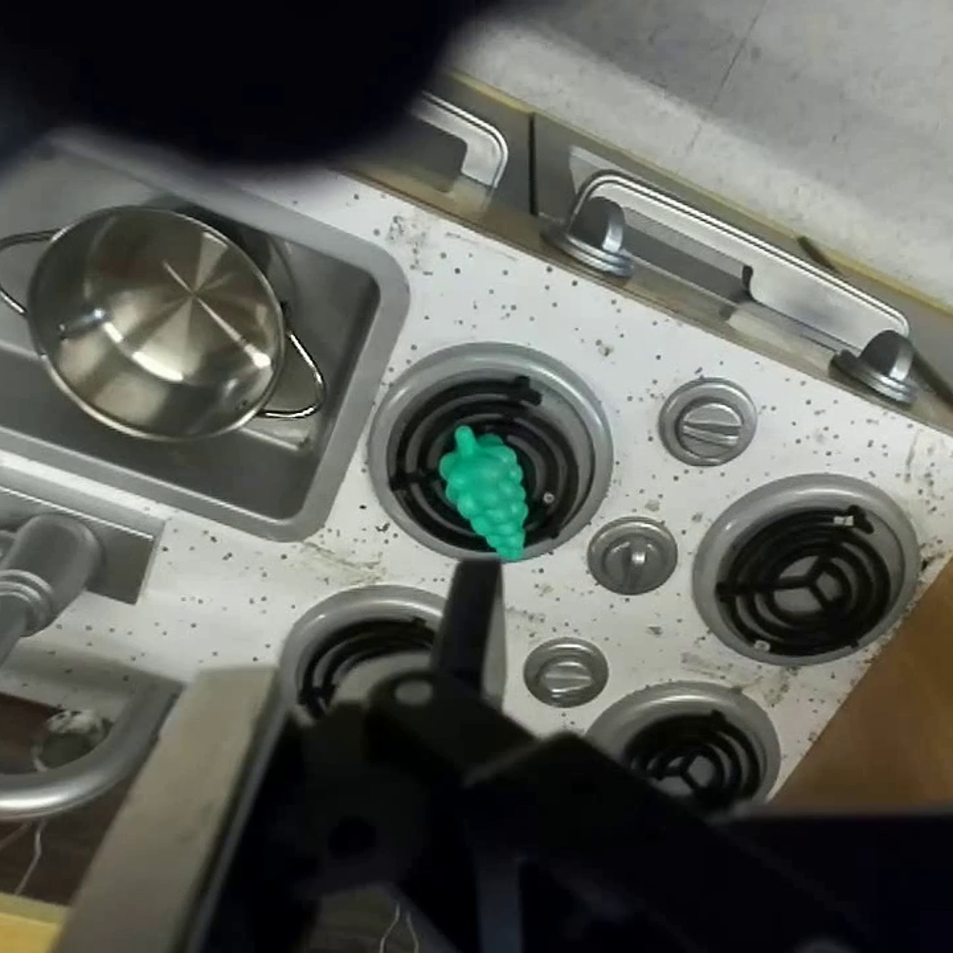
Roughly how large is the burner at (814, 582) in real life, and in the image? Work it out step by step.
Real size ~ 10.1 cm
Edge pixels: (719, 601), (886, 568)
Apparent size = sqrt((886 - 719)**2 + (601 - 568)**2) = 170 px
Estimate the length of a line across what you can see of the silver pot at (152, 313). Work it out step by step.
Real size ~ 13.1 cm
Edge pixels: (92, 214), (214, 434)
Apparent size = sqrt((214 - 92)**2 + (434 - 214)**2) = 252 px
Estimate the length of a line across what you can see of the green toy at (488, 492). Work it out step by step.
Real size ~ 3.7 cm
Edge pixels: (464, 514), (519, 466)
Apparent size = sqrt((519 - 464)**2 + (514 - 466)**2) = 73 px
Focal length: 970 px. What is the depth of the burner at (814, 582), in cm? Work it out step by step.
Depth = focal length * real size / apparent size = 970 * 10.1 / 170 = 57.6 cm
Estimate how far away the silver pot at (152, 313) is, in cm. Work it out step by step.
Depth = focal length * real size / apparent size = 970 * 13.1 / 252 = 50.4 cm
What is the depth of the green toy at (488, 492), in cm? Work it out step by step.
Depth = focal length * real size / apparent size = 970 * 3.7 / 73 = 49.2 cm
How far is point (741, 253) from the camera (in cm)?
63.9
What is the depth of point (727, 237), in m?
0.636
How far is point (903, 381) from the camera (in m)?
0.572
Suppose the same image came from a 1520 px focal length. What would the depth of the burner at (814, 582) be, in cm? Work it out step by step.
Depth = focal length * real size / apparent size = 1520 * 10.1 / 170 = 90.3 cm
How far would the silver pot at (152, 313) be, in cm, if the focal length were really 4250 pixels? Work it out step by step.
Depth = focal length * real size / apparent size = 4250 * 13.1 / 252 = 220.9 cm
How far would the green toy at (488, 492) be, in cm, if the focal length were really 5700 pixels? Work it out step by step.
Depth = focal length * real size / apparent size = 5700 * 3.7 / 73 = 288.9 cm
